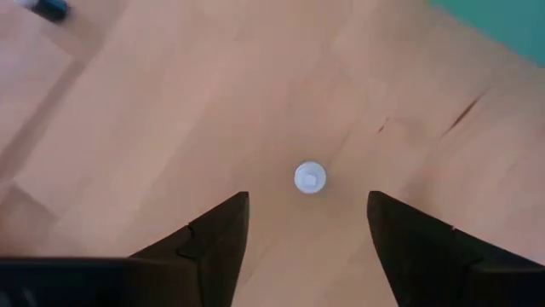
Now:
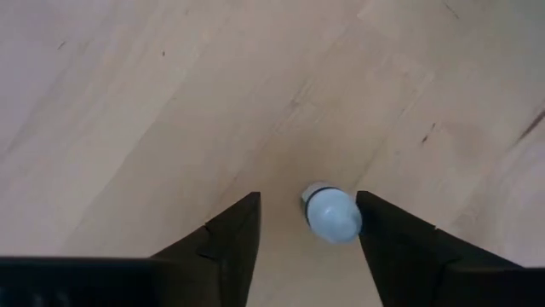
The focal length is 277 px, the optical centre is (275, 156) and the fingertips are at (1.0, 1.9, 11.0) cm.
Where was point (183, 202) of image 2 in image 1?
[212, 181]
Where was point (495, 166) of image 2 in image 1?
[433, 148]
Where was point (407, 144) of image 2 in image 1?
[367, 133]
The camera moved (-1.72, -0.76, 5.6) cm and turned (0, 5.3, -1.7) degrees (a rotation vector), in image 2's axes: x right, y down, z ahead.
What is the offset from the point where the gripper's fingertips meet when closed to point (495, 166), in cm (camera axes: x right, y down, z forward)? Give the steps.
Same point in image 1: (433, 148)
Lens distortion: small
With the camera's turn undone = (433, 148) rotated by (0, -5.3, 1.7) degrees = (401, 152)
Parallax in x = 401 - 495 = -94 px
Pixels from centre = 401 - 275 = 126 px
Depth = (focal length × move right - pixels from centre × move ahead) / parallax = (277 × (-1.72) - 126 × 5.6) / (-94) = (-476.44 - 705.6) / (-94) = -1182.04 / (-94) = 12.6 cm
Right of the camera ≈ 10.2 cm
Down from the camera ≈ 0.5 cm
Offset = (right, down, depth) - fingertips = (10.2, 0.5, 12.6) - (1.0, 1.9, 11.0) = (9.2, -1.4, 1.6) cm
Between the fingers? no
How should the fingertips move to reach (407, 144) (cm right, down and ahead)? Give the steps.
Same point in image 1: (367, 133)
Lens distortion: small
With the camera's turn undone = (367, 133) rotated by (0, -5.3, 1.7) degrees = (340, 136)
Parallax in x = 340 - 407 = -67 px
Pixels from centre = 340 - 275 = 65 px
Depth = (focal length × move right - pixels from centre × move ahead) / parallax = (277 × (-1.72) - 65 × 5.6) / (-67) = (-476.44 - 364) / (-67) = -840.44 / (-67) = 12.5 cm
Right of the camera = (x - centre x) × depth / focal length = (407 - 275) × 12.5 / 277 = 6.0 cm
Down from the camera = (y - centre y) × depth / focal length = (144 - 156) × 12.5 / 277 = -0.5 cm
Offset = (right, down, depth) - fingertips = (6.0, -0.5, 12.5) - (1.0, 1.9, 11.0) = (5.0, -2.4, 1.5) cm
Between the fingers? no
